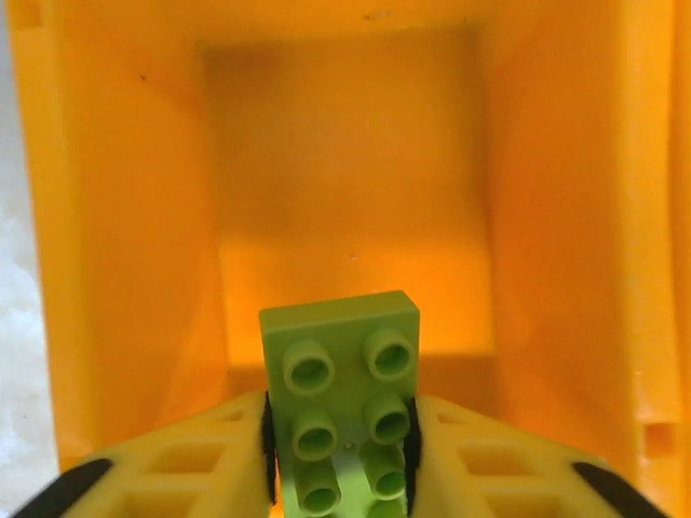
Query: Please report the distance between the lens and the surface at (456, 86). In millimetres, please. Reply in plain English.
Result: The z-distance from the camera to the surface at (456, 86) is 148 millimetres.
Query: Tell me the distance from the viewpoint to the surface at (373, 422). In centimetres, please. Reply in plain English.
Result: The surface at (373, 422) appears at a camera distance of 8.6 centimetres.
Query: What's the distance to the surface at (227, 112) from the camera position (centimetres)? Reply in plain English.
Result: From the lens, the surface at (227, 112) is about 15.1 centimetres away.
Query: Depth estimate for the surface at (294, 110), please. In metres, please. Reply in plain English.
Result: From the viewpoint of this photo, the surface at (294, 110) is 0.151 metres away.
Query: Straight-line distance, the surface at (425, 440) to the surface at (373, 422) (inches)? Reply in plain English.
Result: From the surface at (425, 440) to the surface at (373, 422) it is 0.6 inches.
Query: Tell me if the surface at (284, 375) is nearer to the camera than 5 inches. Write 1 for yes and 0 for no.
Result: 1
